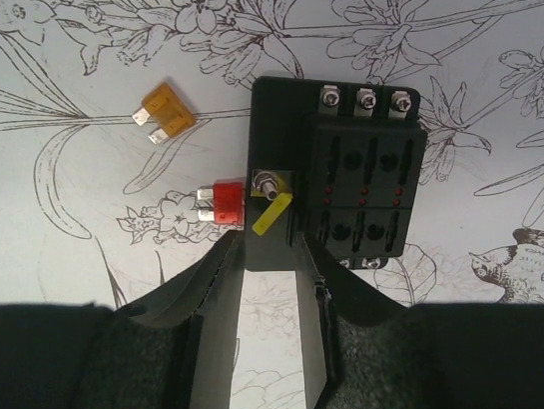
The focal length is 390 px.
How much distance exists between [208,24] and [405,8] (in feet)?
0.258

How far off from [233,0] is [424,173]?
112 millimetres

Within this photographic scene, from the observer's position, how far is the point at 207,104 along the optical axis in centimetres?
15.5

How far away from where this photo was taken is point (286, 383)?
217mm

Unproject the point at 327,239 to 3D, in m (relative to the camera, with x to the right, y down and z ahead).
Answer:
(0.023, 0.014, 0.163)

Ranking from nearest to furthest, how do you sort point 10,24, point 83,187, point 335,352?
point 335,352 < point 10,24 < point 83,187

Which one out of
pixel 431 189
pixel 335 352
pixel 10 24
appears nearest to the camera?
pixel 335 352

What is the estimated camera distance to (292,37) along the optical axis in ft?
0.494

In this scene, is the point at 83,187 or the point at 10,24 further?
the point at 83,187

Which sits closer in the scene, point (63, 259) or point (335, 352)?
point (335, 352)

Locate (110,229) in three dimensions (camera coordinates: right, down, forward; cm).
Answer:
(-6.9, 1.1, 16.9)

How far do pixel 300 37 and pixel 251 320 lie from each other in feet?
0.436

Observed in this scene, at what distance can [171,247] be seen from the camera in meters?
0.176

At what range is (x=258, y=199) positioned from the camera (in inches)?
6.54

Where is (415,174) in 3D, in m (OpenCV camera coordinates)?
(0.058, -0.012, 0.158)

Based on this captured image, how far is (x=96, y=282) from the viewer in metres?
0.177

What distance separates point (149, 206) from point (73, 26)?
0.073 metres

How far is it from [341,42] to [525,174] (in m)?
0.115

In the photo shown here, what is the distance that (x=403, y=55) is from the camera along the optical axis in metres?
0.160

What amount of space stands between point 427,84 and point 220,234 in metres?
0.112

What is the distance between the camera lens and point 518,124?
0.179m

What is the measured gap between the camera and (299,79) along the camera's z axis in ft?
0.507

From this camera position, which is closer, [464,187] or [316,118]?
[316,118]
